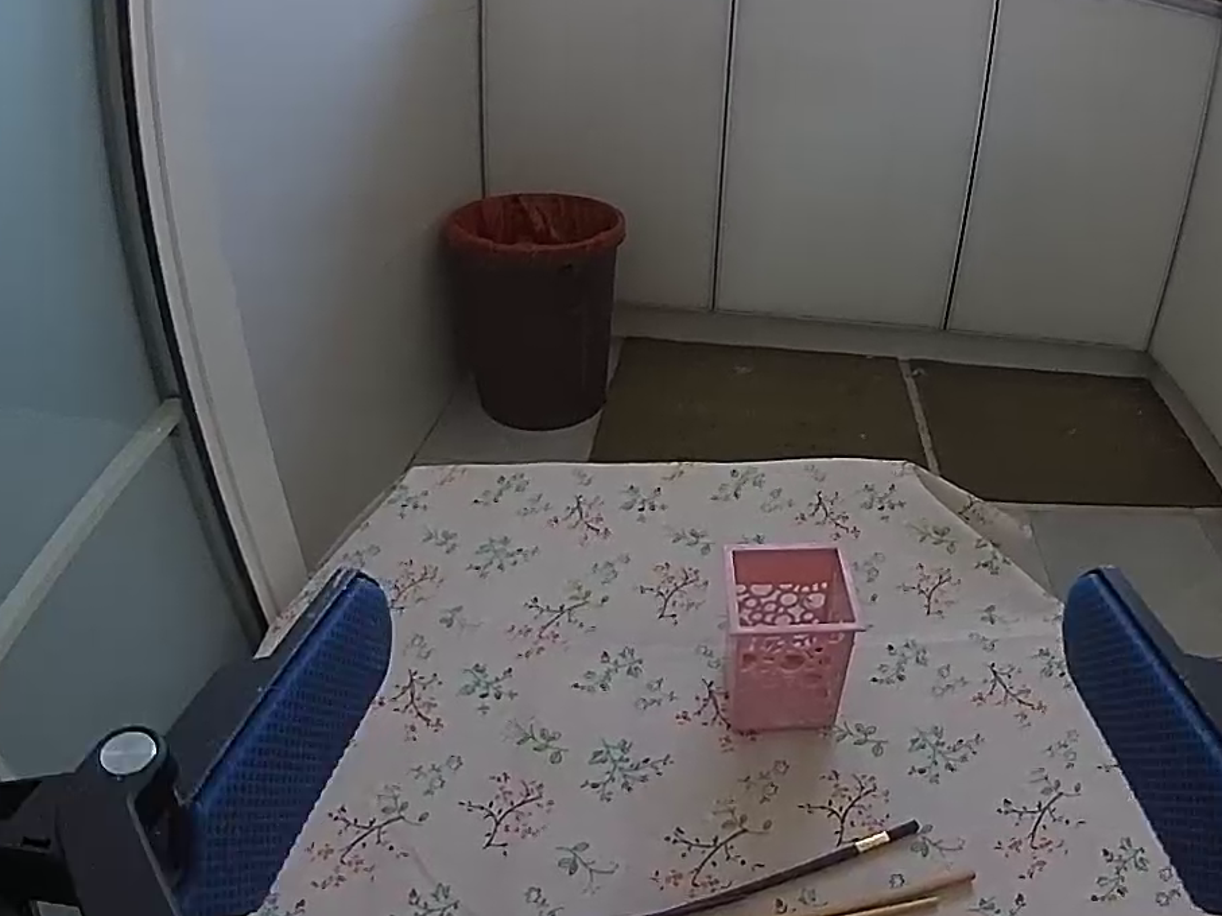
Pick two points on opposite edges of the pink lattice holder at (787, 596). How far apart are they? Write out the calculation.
Physical span: about 7.2 cm
Edge pixels: (728, 638), (854, 637)
Apparent span = sqrt((854 - 728)^2 + (638 - 637)^2) = 126 px
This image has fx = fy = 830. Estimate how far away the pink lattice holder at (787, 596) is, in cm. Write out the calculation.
Depth = focal length * physical span / apparent span = 830 * 7.2 / 126 = 47.4 cm
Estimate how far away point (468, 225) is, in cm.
120.3
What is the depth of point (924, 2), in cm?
116.7
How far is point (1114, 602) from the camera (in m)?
0.098
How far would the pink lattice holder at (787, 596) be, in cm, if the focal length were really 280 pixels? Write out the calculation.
Depth = focal length * physical span / apparent span = 280 * 7.2 / 126 = 16.0 cm
